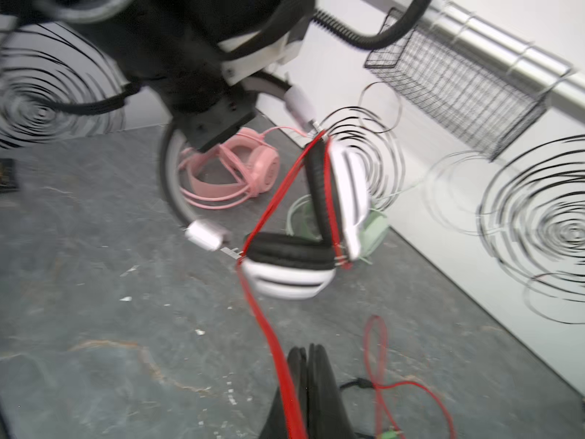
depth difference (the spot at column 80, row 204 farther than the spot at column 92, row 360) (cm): 12.4
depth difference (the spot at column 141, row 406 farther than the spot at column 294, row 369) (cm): 23.1
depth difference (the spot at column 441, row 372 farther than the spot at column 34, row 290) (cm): 10.4
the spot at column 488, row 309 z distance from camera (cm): 61.0
